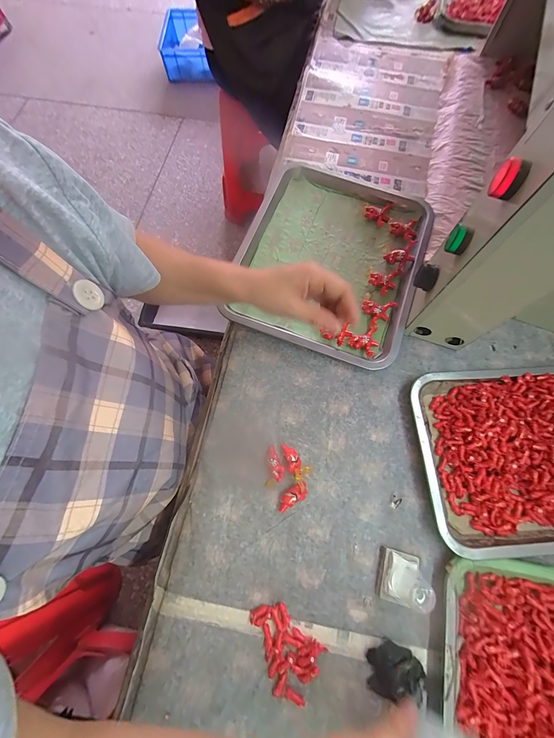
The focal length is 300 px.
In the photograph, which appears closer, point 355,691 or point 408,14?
point 355,691

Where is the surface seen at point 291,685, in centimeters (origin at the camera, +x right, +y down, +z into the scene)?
(1.5, 32.5, 30.3)

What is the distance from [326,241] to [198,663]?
560 millimetres

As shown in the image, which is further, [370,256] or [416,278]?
[370,256]

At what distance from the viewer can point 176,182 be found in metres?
1.481

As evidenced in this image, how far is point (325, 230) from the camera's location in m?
0.475

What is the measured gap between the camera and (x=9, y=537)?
7.37 inches

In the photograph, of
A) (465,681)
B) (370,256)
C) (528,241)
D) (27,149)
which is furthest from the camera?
(370,256)

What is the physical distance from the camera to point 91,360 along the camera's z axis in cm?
23.7

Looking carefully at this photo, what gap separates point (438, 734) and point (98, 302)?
17.30 inches

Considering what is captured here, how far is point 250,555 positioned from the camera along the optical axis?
33.9 centimetres

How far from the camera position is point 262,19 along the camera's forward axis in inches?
29.67

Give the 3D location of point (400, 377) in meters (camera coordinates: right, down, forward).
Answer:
(0.170, 0.012, 0.407)

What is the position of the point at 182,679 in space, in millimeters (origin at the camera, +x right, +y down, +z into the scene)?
(-96, 316, 301)

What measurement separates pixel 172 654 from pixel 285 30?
1.281m

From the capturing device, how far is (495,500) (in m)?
0.339

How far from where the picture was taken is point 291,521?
351 mm

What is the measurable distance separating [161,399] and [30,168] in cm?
20.1

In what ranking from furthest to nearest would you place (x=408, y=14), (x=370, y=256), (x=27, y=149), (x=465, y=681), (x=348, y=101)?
(x=408, y=14) > (x=348, y=101) > (x=370, y=256) > (x=465, y=681) > (x=27, y=149)

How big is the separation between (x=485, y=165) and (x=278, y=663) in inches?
30.46

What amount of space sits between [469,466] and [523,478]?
0.200 ft

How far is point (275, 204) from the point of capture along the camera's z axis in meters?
0.492

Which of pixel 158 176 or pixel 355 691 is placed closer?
pixel 355 691
